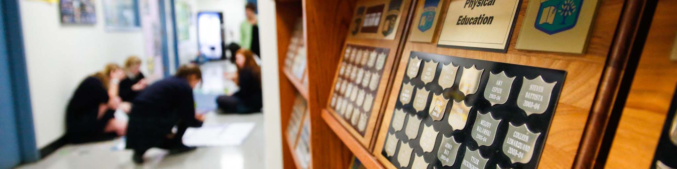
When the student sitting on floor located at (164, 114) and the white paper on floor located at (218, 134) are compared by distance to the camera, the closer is the student sitting on floor.
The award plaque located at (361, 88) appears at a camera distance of 1.26 meters.
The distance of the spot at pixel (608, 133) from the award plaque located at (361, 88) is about 0.63 meters.
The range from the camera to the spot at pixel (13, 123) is 3.33 meters.
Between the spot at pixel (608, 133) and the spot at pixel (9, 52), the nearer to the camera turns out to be the spot at pixel (608, 133).
